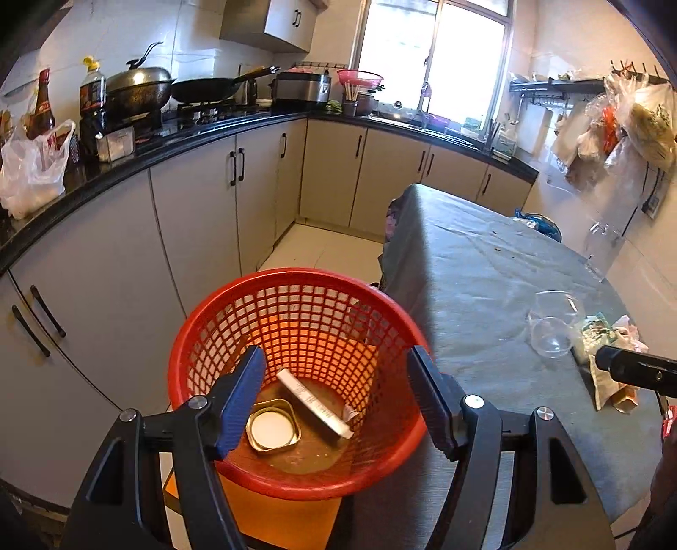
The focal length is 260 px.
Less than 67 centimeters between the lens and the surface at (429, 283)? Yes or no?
Yes.
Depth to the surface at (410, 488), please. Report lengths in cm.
12.9 centimeters.
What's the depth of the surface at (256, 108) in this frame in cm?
Somewhere near 117.6 centimeters.
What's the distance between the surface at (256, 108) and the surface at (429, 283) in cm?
My estimate is 143.3 centimeters.
